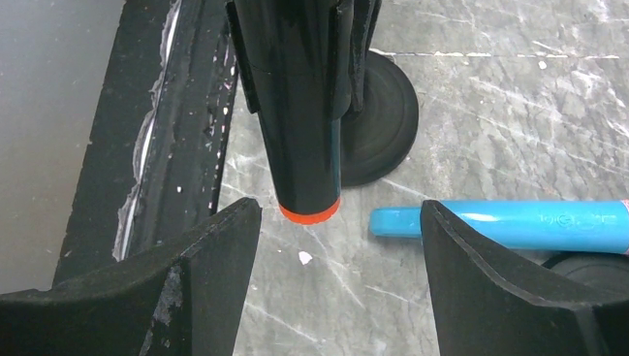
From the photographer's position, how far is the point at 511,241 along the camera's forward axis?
0.268 metres

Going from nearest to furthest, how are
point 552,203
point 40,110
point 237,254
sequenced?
point 237,254 → point 552,203 → point 40,110

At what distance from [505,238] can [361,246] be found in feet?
0.332

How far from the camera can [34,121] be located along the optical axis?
38.3 cm

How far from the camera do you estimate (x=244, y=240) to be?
0.140 m

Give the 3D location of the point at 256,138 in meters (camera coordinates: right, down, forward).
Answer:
(-0.047, -0.033, 0.348)

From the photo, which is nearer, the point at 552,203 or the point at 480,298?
the point at 480,298

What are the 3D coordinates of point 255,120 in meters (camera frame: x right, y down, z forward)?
(-0.048, -0.048, 0.353)

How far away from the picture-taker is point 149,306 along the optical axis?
78mm

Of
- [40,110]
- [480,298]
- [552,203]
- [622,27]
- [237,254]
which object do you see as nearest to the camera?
[480,298]

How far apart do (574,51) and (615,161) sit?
96 millimetres

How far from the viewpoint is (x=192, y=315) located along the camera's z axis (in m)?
0.098

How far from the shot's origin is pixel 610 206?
0.842 feet

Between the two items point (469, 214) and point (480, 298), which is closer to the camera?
point (480, 298)

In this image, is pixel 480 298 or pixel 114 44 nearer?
pixel 480 298

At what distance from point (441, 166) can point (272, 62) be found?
211 mm

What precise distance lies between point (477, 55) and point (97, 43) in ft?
1.111

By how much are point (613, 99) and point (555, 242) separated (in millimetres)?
138

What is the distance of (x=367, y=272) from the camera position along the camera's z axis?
30.5 centimetres

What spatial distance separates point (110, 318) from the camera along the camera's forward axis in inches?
2.63

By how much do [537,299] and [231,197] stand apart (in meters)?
0.293

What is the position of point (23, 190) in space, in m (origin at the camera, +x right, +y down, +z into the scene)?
(-0.237, 0.010, 0.366)

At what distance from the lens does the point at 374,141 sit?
1.036 ft
